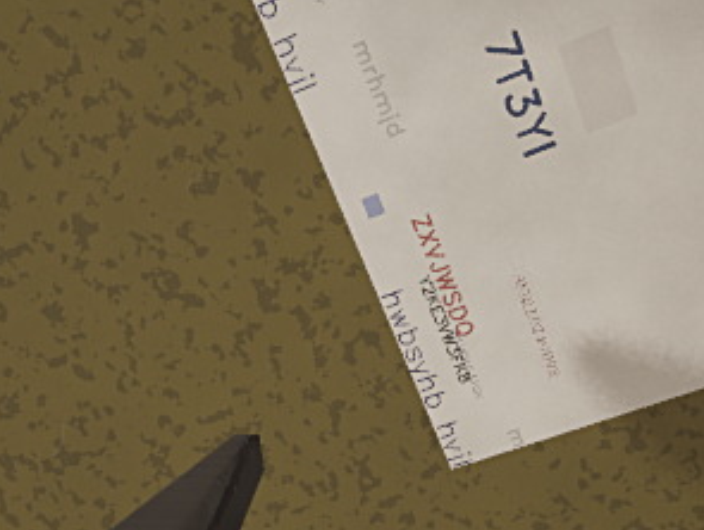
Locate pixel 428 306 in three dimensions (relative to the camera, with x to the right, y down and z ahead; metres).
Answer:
(0.029, 0.016, 0.237)

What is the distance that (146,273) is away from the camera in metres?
0.259

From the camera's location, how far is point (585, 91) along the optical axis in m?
0.209

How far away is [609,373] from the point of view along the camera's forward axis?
226 millimetres

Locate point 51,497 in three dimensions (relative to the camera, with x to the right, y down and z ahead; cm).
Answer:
(-12.7, 10.0, 29.0)

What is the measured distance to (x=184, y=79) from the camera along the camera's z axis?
0.240 metres

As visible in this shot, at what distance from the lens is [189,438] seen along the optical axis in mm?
270

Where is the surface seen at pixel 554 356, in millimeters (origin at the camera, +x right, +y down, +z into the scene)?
(77, 35, 230)

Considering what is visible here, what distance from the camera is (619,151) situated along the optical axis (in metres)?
0.211

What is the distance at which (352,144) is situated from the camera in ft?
0.758

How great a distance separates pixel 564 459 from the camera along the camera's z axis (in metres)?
0.237

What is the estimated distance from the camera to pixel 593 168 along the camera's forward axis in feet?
0.701
